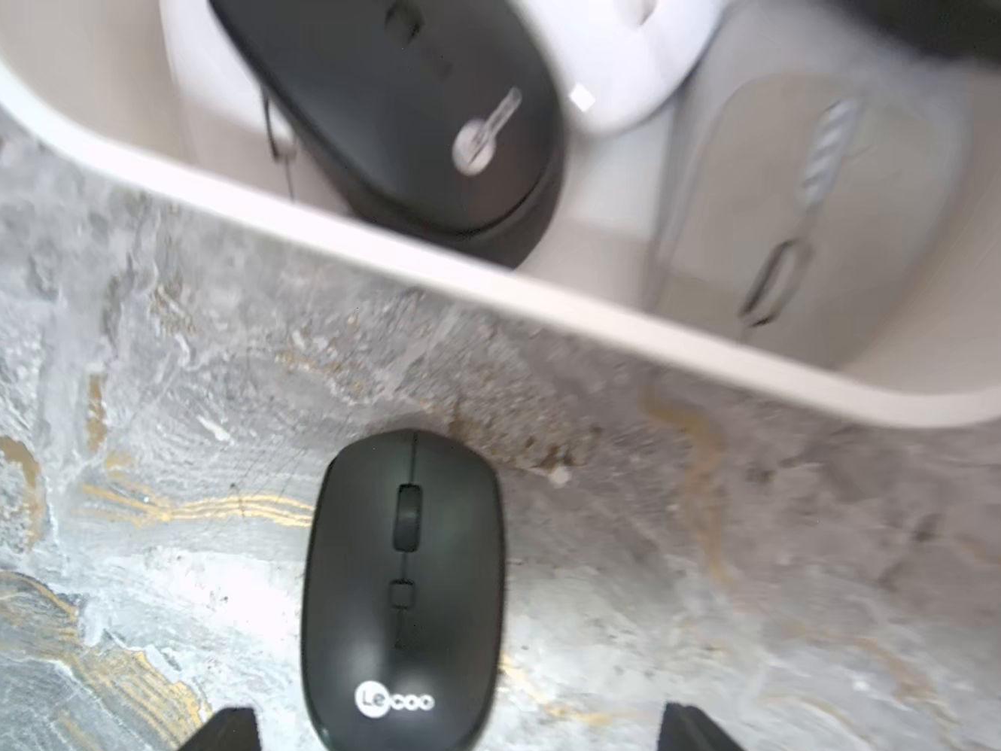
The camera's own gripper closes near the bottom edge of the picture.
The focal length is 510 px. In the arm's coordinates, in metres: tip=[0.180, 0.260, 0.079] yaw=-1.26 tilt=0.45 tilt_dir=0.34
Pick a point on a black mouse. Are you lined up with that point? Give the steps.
Black mouse: at (404, 556)
Going straight down, the gripper lands at: (469, 638)
Gap right in the image ≈ -0.018 m
Gap up in the image ≈ 0.022 m
Image right, in the arm's axes = (cos(yaw), sin(yaw)) = (cos(-1.26), sin(-1.26)) = (0.306, -0.952)
Image up, in the arm's axes = (-sin(yaw), cos(yaw)) = (0.952, 0.306)
Move = gap right × image right + gap up × image up = -0.018 × (0.306, -0.952) + 0.022 × (0.952, 0.306) = (0.015, 0.024) m
New position = tip + move = (0.180, 0.260) + (0.015, 0.024) = (0.195, 0.284) m
Distance to move = √(0.015² + 0.024²) = 0.028 m
Lined up (within 0.02 m)? 0.028 ≥ 0.02, so no
